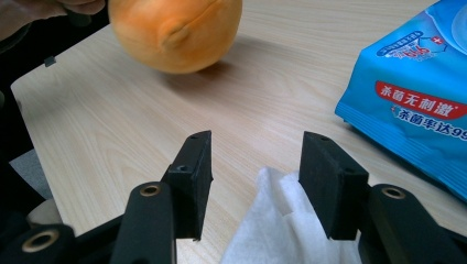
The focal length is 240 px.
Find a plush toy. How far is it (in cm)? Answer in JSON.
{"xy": [175, 34], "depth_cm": 21.2}
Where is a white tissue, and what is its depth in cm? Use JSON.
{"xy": [279, 237], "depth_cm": 13.4}
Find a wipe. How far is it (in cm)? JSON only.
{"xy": [402, 102], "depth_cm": 14.4}
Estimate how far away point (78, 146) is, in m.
0.28
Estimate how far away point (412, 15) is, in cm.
27.1
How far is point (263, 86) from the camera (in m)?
0.26
